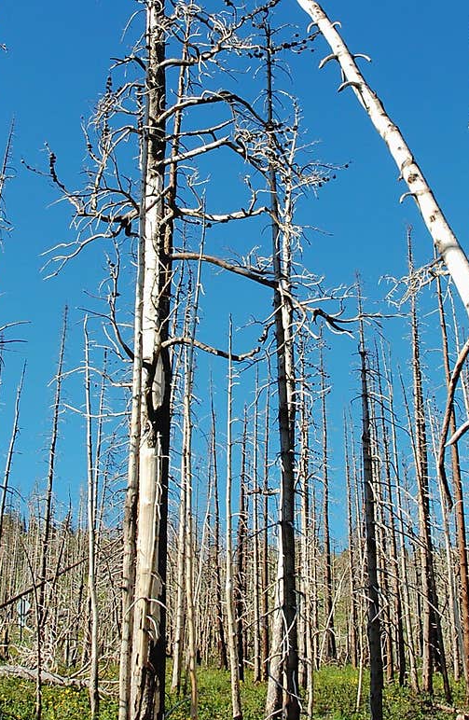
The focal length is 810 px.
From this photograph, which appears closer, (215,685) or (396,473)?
(396,473)

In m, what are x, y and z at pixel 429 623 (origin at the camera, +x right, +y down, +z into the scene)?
(5.07, 6.84, 21.04)

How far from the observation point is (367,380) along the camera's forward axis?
13.9 meters

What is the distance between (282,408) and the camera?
42.7 feet

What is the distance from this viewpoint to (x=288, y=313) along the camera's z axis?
12.9 metres

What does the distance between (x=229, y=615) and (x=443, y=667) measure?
28.1ft

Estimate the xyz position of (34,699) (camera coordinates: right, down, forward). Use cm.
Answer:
(-420, 716, 1723)

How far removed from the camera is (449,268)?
9.85 feet

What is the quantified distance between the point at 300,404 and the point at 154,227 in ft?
20.4

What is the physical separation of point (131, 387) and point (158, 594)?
250cm

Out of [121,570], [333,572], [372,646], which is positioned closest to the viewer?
[121,570]

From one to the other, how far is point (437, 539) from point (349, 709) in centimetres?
843

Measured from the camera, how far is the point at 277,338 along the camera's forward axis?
43.2 feet

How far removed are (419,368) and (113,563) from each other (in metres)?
13.4

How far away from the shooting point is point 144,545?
8.83 m

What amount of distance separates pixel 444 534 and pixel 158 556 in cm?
1250

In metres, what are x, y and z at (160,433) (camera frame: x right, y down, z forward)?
(-0.87, 0.87, 9.66)

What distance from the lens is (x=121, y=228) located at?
9.84 meters

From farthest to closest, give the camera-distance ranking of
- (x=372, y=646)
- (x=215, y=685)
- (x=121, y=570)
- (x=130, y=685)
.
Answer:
(x=215, y=685) > (x=372, y=646) > (x=121, y=570) > (x=130, y=685)

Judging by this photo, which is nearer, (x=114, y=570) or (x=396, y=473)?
(x=114, y=570)

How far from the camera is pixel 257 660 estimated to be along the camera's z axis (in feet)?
81.4

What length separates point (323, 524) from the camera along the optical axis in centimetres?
3352

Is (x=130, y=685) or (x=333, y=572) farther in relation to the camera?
(x=333, y=572)
